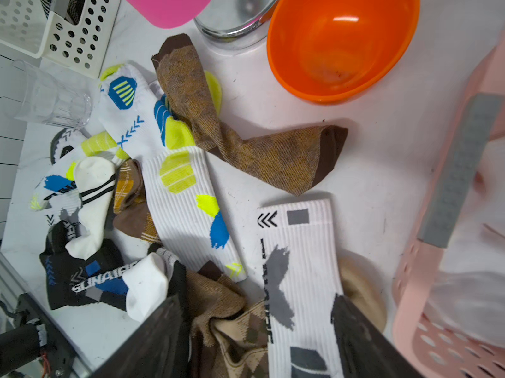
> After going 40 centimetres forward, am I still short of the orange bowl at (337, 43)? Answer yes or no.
no
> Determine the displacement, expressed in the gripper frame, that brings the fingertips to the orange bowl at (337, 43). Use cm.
7.8 centimetres right, 11.4 centimetres up, 17.8 centimetres forward
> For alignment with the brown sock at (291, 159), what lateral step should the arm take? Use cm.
3.5 centimetres right
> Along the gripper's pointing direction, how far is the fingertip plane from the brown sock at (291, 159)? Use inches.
5.4 inches
